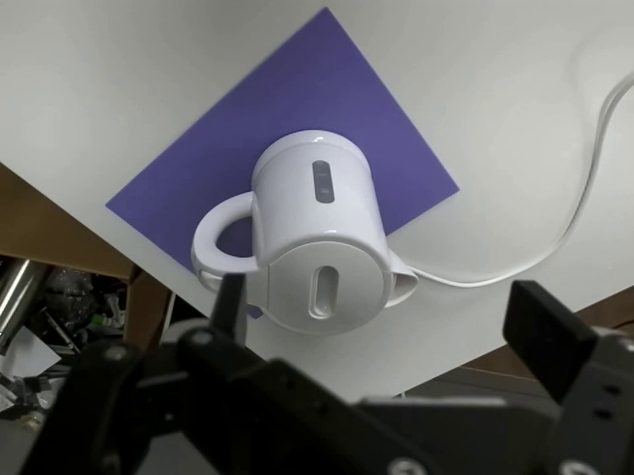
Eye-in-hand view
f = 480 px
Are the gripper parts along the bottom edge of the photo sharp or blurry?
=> Blurry
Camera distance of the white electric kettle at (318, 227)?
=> Roughly 0.386 metres
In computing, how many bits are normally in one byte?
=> Eight bits
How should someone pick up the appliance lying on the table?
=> Grip it by its looped handle and keep the cord from snagging.
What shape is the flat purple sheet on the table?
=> Square or rectangular
